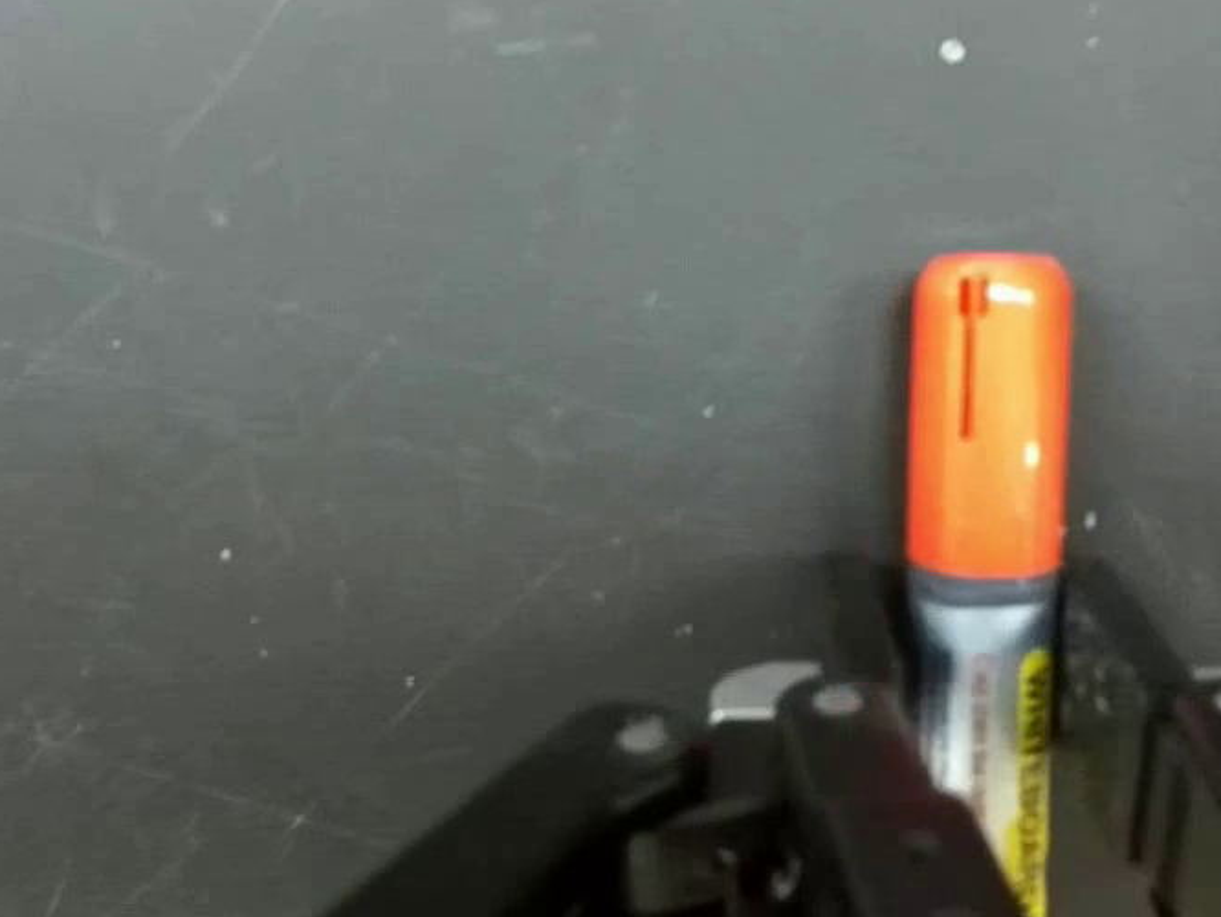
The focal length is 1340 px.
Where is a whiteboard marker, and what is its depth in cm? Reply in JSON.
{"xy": [985, 503], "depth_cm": 15.6}
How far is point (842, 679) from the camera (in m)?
0.130
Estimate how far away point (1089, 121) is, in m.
0.160
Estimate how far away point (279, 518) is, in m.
0.177
